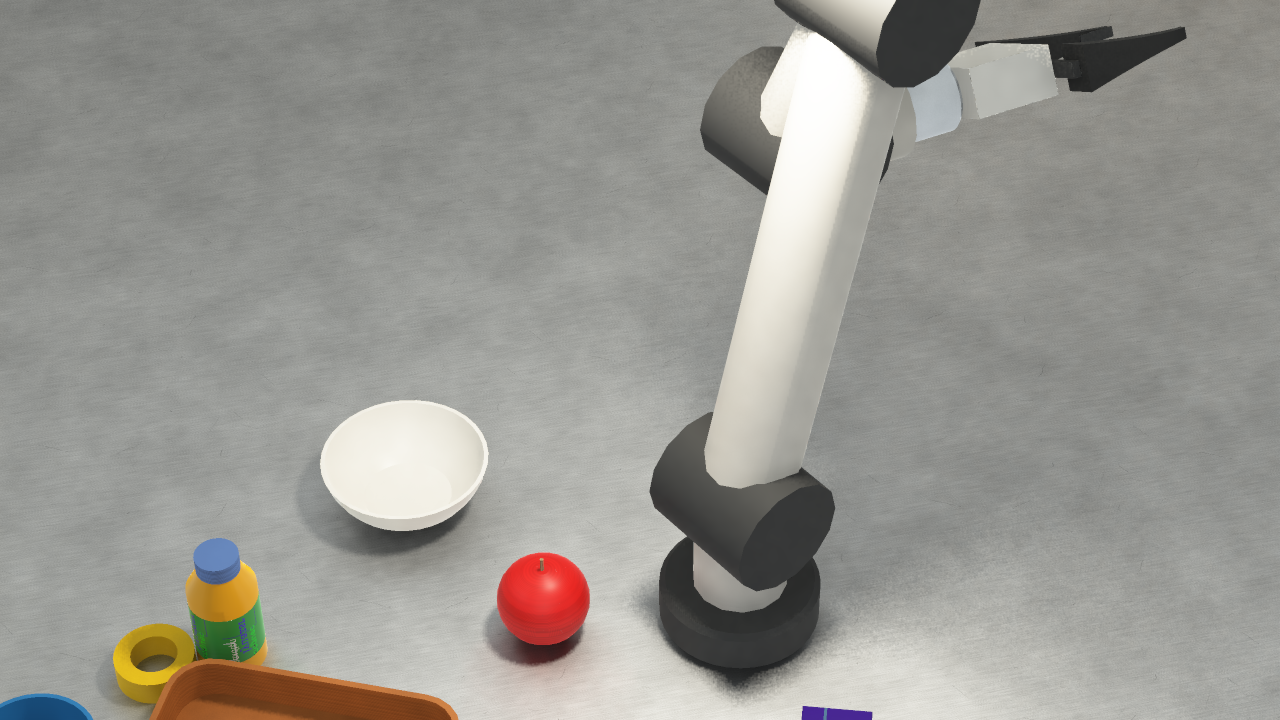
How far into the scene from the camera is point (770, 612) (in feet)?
6.00

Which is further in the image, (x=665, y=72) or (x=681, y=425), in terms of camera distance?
(x=665, y=72)

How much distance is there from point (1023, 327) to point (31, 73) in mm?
890

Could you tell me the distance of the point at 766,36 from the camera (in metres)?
2.37

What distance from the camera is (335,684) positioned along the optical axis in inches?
70.40

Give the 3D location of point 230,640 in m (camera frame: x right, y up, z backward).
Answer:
(-0.275, -0.188, -1.810)

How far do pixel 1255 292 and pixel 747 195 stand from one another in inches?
16.31

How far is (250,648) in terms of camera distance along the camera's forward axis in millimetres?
1825

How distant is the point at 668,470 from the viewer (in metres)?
1.79

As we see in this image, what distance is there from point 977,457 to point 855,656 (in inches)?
8.53

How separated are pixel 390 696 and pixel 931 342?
0.54m

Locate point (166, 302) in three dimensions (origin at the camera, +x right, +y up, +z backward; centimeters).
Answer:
(-37.2, 4.5, -211.9)

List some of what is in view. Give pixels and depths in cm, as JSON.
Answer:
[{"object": "bowl", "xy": [404, 464], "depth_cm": 197.9}]

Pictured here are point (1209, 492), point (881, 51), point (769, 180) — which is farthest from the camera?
point (1209, 492)

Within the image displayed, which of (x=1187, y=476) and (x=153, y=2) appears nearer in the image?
(x=1187, y=476)

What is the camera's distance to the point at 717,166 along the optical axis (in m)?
2.24

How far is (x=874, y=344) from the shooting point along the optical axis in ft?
6.81

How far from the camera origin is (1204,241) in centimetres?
216.3
